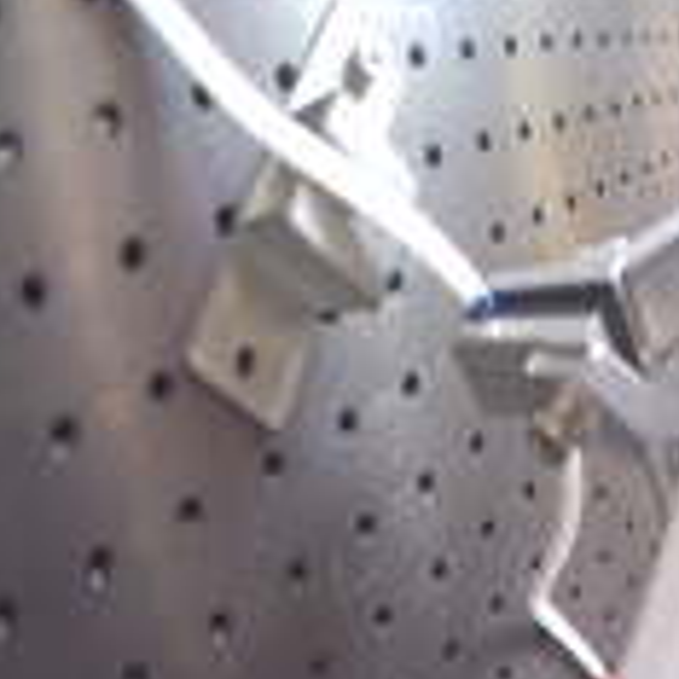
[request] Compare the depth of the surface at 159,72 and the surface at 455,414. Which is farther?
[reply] surface at 455,414
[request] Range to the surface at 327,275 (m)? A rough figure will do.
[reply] 0.14
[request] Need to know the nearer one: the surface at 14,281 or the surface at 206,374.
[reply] surface at 14,281
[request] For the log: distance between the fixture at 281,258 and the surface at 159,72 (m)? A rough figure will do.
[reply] 0.04
